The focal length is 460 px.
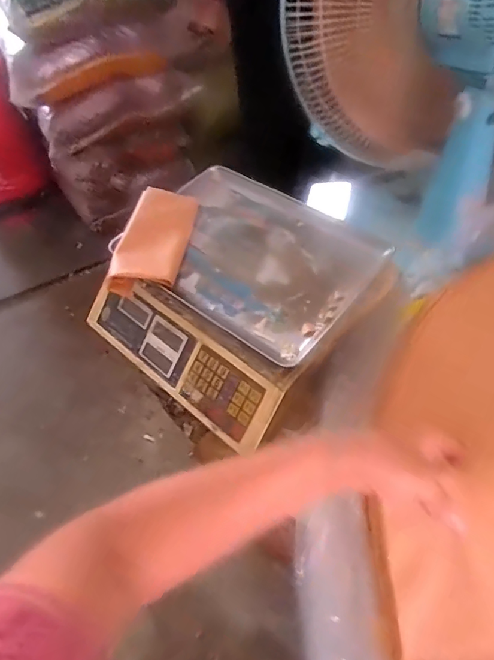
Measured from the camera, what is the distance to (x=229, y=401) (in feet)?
1.86

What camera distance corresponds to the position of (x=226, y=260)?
0.63m

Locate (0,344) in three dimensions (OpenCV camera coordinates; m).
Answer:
(-0.673, 0.039, 1.279)

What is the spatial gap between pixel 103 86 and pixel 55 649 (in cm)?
132.5

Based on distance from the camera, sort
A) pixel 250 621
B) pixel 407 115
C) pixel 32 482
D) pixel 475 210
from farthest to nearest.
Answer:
pixel 32 482
pixel 250 621
pixel 407 115
pixel 475 210

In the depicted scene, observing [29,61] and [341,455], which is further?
[29,61]

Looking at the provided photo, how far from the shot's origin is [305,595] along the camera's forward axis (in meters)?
0.45

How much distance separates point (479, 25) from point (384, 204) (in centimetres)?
34.1

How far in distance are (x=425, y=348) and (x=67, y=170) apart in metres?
1.21

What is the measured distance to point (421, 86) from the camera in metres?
0.68

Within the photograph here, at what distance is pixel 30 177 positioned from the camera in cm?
165.6

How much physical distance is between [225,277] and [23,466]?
787 mm

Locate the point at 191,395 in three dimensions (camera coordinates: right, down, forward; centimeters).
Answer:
(-7.1, 8.3, 59.9)

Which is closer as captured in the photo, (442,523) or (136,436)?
(442,523)

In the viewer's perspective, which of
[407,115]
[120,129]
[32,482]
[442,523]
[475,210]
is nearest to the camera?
[442,523]

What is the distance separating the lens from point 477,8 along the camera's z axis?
1.510ft

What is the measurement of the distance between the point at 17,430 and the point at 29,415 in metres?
0.04

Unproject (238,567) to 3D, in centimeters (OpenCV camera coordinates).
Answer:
(-1.7, 44.1, 88.6)

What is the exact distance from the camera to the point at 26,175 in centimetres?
163.9

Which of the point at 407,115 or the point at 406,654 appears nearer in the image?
the point at 406,654

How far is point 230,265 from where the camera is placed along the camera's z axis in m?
0.63

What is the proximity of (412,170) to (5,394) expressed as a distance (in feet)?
3.53

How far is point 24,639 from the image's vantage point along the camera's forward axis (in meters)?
0.23
